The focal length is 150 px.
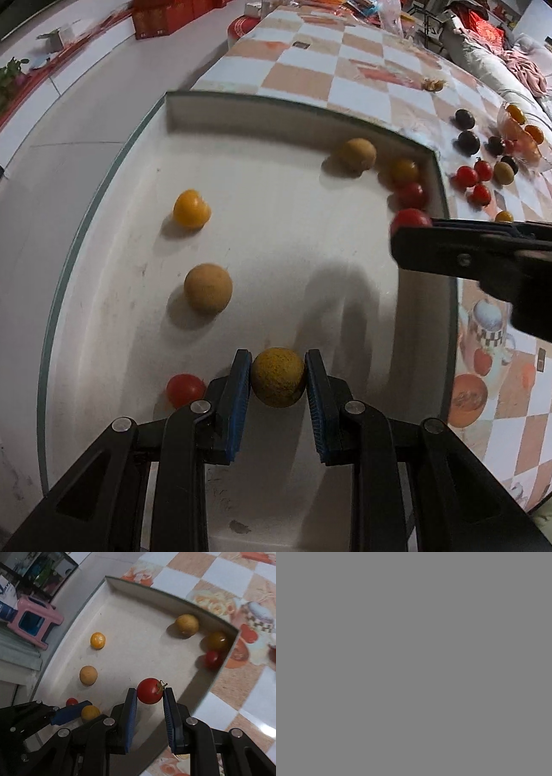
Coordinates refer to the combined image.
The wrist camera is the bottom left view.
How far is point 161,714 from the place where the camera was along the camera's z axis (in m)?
0.161

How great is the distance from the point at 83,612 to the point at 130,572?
4.39 inches

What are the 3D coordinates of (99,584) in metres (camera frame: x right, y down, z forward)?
(-0.063, -0.126, 0.211)

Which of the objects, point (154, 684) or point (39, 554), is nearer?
point (154, 684)

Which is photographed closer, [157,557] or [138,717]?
[138,717]

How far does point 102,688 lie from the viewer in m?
0.199

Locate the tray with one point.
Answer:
[170, 598]

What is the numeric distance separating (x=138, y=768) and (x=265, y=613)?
0.831ft

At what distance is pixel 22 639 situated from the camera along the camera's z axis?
3.793 ft

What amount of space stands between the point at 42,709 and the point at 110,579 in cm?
20.9

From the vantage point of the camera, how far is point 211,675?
5.90 inches

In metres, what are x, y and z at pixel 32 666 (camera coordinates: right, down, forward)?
(-1.000, 0.039, 1.174)

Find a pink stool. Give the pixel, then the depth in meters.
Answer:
(32,621), 1.162 meters

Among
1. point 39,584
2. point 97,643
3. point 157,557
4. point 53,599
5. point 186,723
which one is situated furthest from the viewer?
point 53,599

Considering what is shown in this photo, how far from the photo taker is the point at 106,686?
7.75 inches

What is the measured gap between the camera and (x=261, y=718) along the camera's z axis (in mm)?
116

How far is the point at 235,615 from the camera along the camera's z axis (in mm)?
151

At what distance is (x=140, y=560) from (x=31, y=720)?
30.2 centimetres

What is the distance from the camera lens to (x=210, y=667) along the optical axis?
143 millimetres

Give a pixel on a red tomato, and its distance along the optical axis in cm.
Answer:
[149, 691], 11.5 cm
